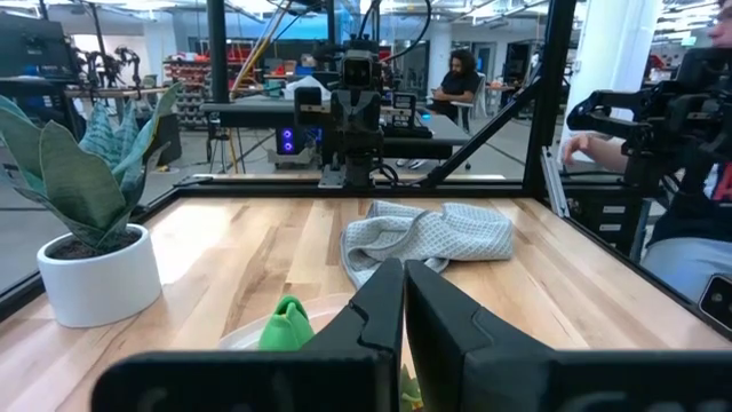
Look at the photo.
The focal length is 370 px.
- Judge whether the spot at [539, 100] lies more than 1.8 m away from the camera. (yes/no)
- no
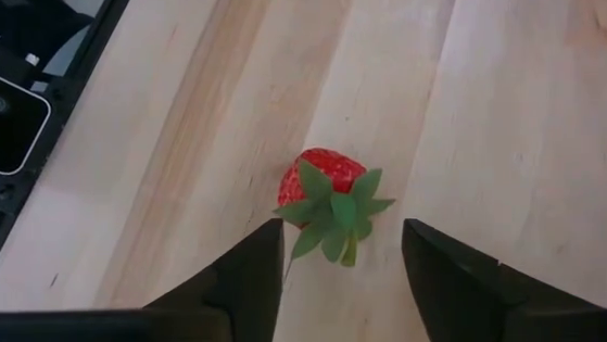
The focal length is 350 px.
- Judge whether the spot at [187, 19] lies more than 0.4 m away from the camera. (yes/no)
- no
